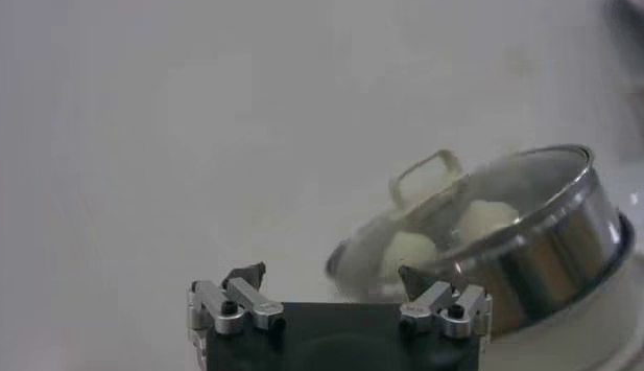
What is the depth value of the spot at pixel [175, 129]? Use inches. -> Its depth is about 27 in.
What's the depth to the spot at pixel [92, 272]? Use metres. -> 0.64 m, roughly.
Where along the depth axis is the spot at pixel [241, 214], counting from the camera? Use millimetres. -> It's roughly 687 mm from the lens.
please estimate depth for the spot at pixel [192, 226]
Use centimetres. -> It's about 67 cm away.
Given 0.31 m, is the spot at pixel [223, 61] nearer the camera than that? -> Nope
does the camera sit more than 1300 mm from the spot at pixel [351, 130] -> Nope
